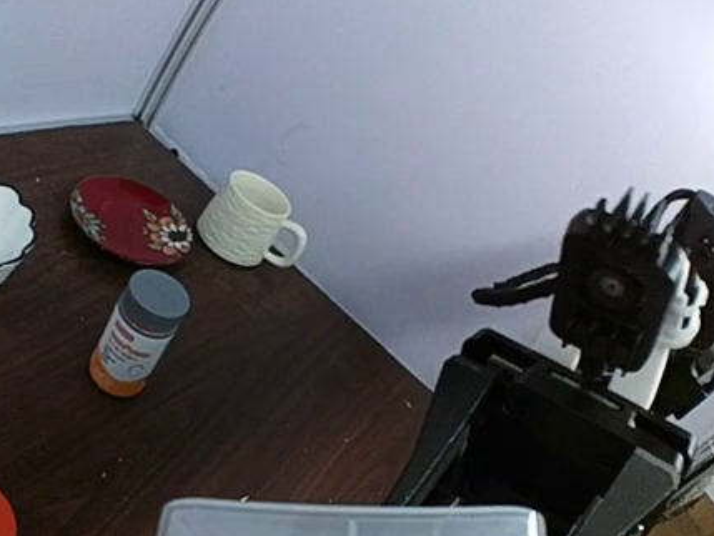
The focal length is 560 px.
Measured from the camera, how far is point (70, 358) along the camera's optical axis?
1.438 ft

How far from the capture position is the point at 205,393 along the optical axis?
0.509 meters

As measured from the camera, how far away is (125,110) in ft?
2.731

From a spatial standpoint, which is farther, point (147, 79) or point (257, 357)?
point (147, 79)

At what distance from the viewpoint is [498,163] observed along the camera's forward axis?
0.713 m

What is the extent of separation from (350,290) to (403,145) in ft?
0.747

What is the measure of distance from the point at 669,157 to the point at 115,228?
2.220ft

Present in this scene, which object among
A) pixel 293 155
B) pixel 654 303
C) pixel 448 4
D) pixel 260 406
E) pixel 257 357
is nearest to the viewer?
pixel 654 303

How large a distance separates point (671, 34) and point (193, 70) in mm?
704

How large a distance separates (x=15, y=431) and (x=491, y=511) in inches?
15.75

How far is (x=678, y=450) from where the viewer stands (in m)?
0.171

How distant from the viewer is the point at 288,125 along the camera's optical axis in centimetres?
81.1

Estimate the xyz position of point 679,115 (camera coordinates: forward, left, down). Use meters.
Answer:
(0.610, -0.405, -0.196)

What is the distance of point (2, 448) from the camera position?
0.337 meters

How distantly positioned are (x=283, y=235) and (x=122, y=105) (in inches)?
14.17

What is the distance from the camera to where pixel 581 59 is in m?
0.642

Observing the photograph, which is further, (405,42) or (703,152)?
(405,42)

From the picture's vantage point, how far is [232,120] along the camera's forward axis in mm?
843

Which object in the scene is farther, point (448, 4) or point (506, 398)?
point (448, 4)

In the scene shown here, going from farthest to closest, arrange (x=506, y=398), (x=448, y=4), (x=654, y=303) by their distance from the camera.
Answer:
(x=448, y=4), (x=506, y=398), (x=654, y=303)

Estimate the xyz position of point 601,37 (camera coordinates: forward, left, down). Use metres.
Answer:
(0.625, -0.308, -0.294)

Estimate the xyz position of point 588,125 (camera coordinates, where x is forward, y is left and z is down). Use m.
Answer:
(0.658, -0.293, -0.183)

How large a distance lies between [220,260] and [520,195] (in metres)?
0.395
